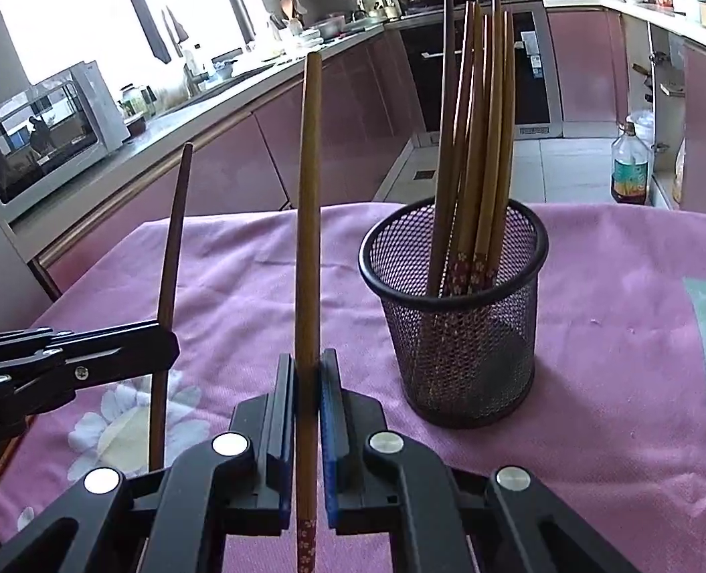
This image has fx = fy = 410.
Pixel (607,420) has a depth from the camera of 179 mm.
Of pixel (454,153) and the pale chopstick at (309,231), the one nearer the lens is the pale chopstick at (309,231).
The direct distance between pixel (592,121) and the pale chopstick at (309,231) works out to 2322 mm.
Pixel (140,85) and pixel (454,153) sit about 1489 mm from each other.
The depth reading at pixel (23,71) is 814 mm.
